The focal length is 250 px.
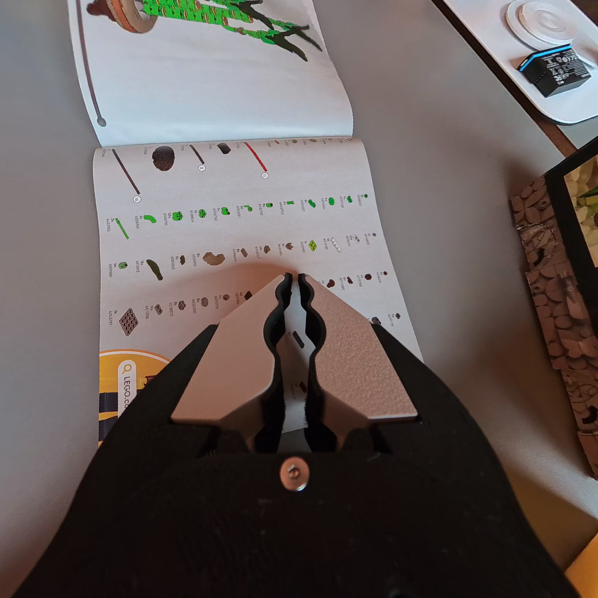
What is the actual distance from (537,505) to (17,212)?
0.34 metres

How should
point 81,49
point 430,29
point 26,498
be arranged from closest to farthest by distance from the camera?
point 26,498
point 81,49
point 430,29

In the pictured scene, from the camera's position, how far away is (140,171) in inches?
6.45

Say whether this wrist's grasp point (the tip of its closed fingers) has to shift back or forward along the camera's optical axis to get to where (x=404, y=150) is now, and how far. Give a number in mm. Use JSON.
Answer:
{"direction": "forward", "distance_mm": 45}

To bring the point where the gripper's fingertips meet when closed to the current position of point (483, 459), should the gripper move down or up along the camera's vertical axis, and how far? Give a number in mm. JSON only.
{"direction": "down", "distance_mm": 49}

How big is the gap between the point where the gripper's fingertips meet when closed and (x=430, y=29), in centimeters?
30.1

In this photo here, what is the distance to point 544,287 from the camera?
0.539 ft

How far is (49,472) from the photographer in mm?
114

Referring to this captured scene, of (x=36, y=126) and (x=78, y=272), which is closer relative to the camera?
(x=78, y=272)

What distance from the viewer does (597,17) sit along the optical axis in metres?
1.62

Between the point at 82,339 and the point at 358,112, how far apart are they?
248 millimetres

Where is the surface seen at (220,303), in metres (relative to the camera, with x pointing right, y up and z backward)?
(-0.046, -0.003, -0.146)

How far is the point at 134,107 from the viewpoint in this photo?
169mm

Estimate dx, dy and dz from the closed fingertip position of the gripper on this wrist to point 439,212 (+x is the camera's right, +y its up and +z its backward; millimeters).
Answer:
(105, 50, -32)

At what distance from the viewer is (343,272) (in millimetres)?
162

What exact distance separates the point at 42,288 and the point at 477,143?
12.73 inches

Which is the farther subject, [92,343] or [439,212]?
[439,212]

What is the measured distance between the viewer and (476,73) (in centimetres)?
23.8

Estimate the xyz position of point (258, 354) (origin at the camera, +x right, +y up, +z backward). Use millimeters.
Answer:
(-13, -18, -83)

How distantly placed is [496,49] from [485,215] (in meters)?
0.20

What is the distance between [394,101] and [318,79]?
6.6cm

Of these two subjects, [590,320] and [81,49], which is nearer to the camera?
[590,320]

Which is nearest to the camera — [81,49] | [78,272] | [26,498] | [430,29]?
[26,498]

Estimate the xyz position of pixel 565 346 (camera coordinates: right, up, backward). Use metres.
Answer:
(0.161, -0.029, -0.152)

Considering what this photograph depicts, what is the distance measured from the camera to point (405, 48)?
0.23m

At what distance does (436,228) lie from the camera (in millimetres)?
181

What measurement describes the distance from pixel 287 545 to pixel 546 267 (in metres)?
0.21
